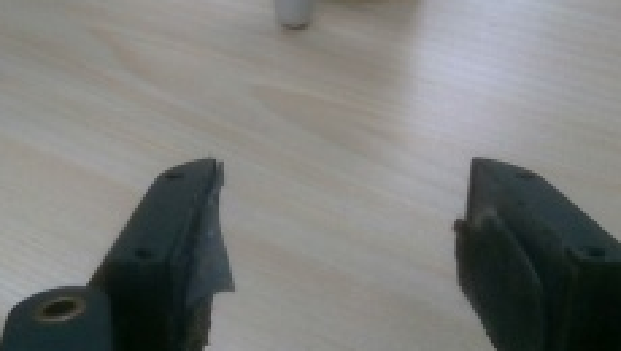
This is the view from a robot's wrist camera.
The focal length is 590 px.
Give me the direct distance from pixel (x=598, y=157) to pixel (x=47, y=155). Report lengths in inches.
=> 7.7
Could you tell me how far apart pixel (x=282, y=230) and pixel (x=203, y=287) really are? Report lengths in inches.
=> 3.9
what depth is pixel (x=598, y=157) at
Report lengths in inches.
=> 8.3
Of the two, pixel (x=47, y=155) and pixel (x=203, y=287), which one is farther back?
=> pixel (x=47, y=155)
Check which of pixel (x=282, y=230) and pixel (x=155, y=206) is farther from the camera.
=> pixel (x=282, y=230)
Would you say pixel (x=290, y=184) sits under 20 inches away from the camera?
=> Yes
